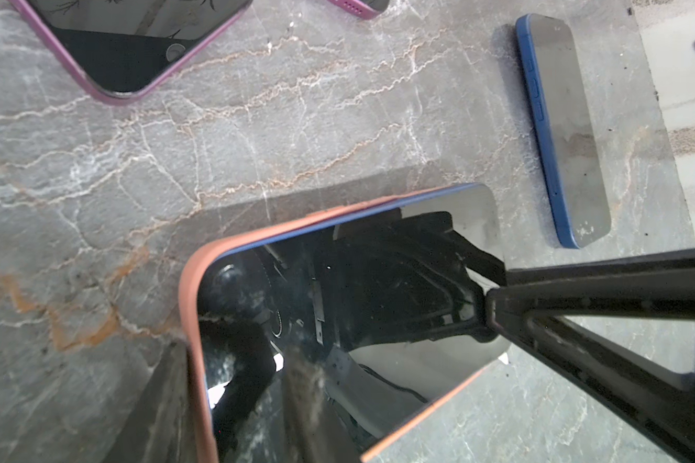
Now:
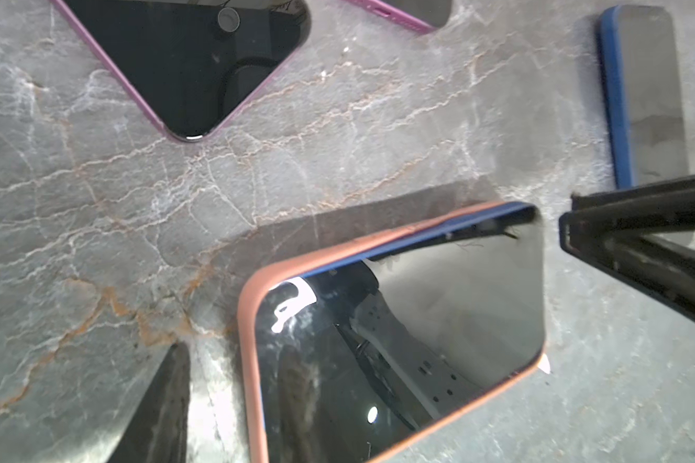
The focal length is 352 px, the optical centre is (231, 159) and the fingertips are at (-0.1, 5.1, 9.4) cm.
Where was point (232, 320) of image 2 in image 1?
[172, 313]
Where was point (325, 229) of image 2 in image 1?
[277, 210]
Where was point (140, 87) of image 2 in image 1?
[56, 29]
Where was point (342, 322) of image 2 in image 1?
[299, 303]
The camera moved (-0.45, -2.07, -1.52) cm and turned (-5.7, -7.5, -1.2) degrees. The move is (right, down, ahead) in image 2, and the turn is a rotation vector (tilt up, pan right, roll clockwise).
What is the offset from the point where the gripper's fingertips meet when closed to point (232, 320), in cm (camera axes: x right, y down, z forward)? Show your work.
Match in image 1: (172, 313)
Lens distortion: small
Corrected for the turn = (172, 313) rotated by (5.7, 7.5, 1.2) degrees = (217, 270)
Disparity in y = 270 - 320 = -50 px
Pixels from centre = 270 - 159 = 111 px
Depth = (focal length * move down - pixels from centre * move ahead) / disparity = (352 * (-2.07) - 111 * (-1.52)) / (-50) = (-728.64 - (-168.72)) / (-50) = -559.92 / (-50) = 11.2 cm
Right of the camera ≈ 0.0 cm
Down from the camera ≈ 4.8 cm
From the fingertips = (right, down, depth) - fingertips = (0.0, 4.8, 11.2) - (-0.1, 5.1, 9.4) = (0.1, -0.3, 1.8) cm
Between the fingers? no
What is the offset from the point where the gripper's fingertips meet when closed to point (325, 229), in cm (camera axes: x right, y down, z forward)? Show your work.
Match in image 1: (277, 210)
Lens distortion: small
Corrected for the turn = (277, 210) rotated by (5.7, 7.5, 1.2) degrees = (324, 177)
Disparity in y = 177 - 229 = -52 px
Pixels from centre = 177 - 159 = 18 px
Depth = (focal length * move down - pixels from centre * move ahead) / disparity = (352 * (-2.07) - 18 * (-1.52)) / (-52) = (-728.64 - (-27.36)) / (-52) = -701.28 / (-52) = 13.5 cm
Right of the camera ≈ 3.6 cm
Down from the camera ≈ 2.5 cm
From the fingertips = (right, down, depth) - fingertips = (3.6, 2.5, 13.5) - (-0.1, 5.1, 9.4) = (3.7, -2.6, 4.1) cm
Between the fingers? no
